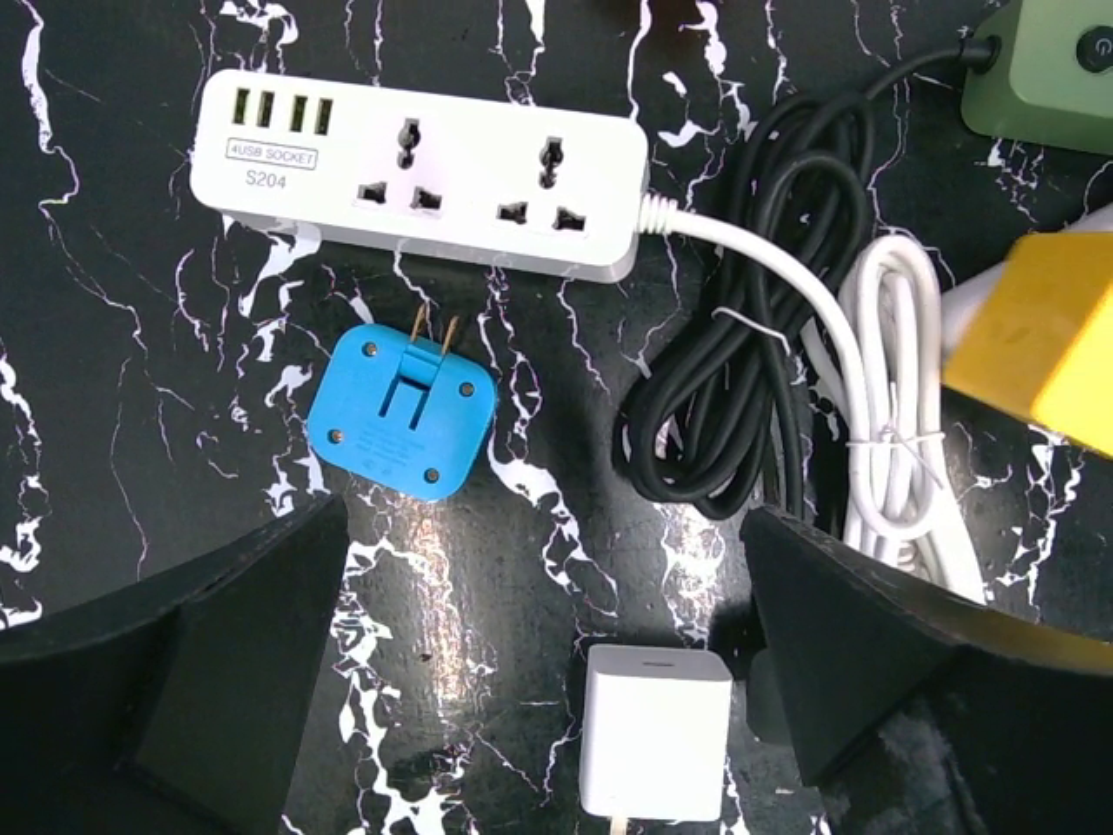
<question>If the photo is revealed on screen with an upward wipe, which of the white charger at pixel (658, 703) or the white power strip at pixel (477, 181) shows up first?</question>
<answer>The white charger.</answer>
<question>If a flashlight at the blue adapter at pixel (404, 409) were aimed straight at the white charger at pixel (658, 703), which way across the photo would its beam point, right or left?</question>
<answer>Right.</answer>
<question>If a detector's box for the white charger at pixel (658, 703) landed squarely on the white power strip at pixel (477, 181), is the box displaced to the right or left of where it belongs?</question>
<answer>Left.</answer>
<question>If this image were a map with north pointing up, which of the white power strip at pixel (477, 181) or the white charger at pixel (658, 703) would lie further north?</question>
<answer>The white power strip.</answer>
